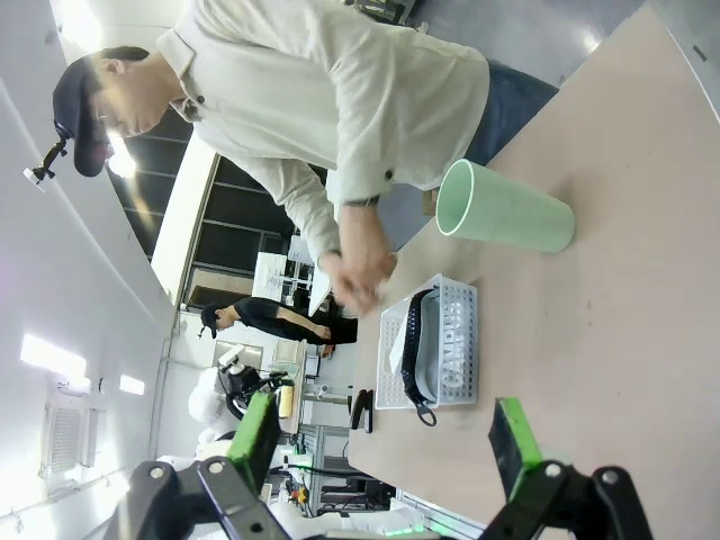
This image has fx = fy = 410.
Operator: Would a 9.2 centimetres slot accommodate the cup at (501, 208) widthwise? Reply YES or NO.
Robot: YES
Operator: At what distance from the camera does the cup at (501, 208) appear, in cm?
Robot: 41.5
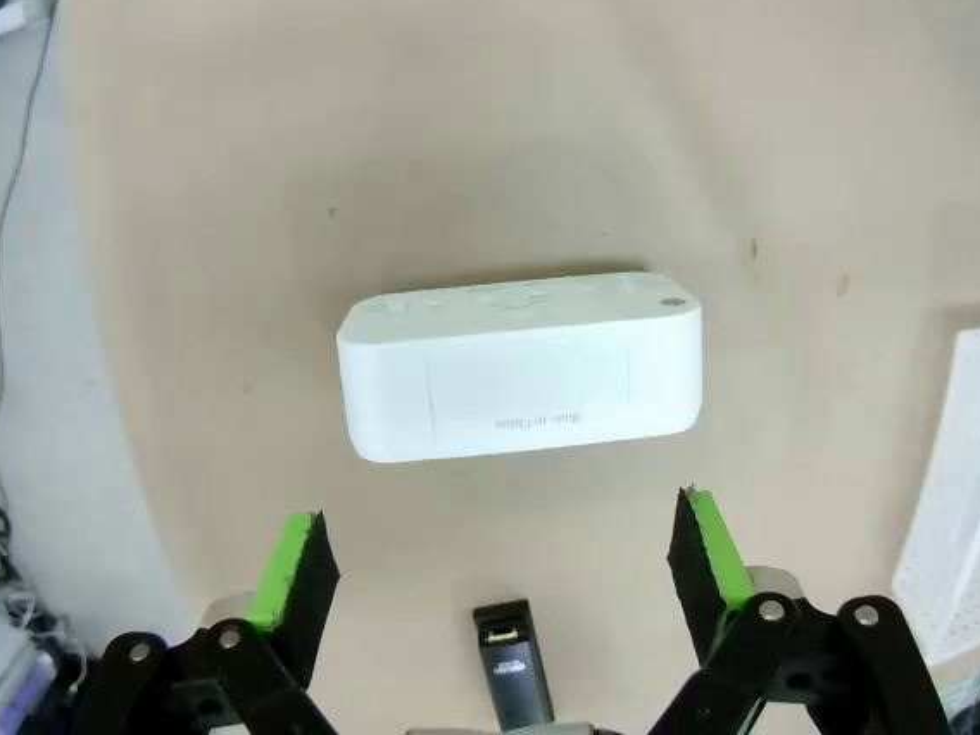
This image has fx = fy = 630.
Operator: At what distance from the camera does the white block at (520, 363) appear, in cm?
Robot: 21.2
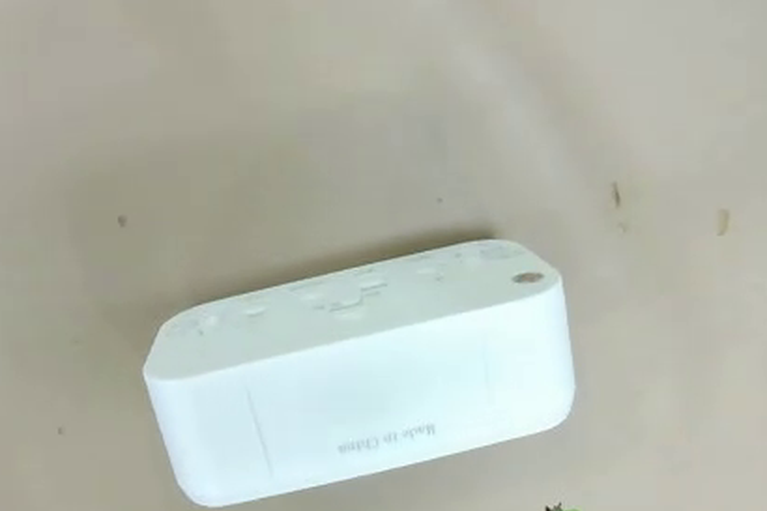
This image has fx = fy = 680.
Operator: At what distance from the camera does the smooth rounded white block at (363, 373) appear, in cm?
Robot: 19.6
